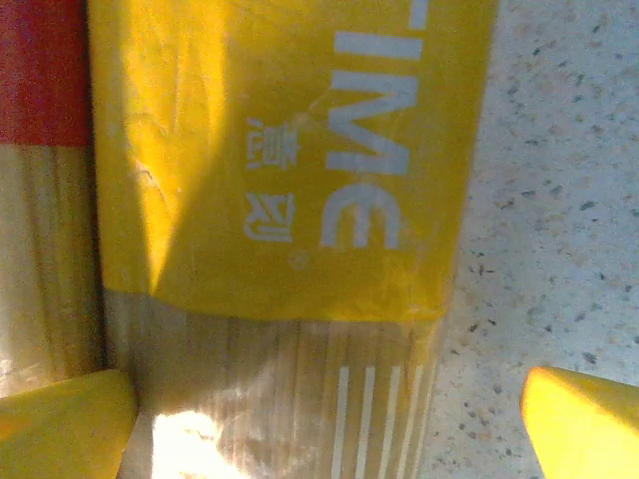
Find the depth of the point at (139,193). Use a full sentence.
The point at (139,193) sits 8.0 centimetres from the camera.
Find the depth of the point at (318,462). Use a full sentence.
The point at (318,462) sits 9.9 centimetres from the camera.
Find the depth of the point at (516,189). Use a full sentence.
The point at (516,189) sits 9.8 centimetres from the camera.
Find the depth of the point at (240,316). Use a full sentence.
The point at (240,316) sits 8.6 centimetres from the camera.
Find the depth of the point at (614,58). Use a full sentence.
The point at (614,58) sits 9.1 centimetres from the camera.
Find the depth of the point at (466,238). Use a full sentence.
The point at (466,238) sits 10.2 centimetres from the camera.
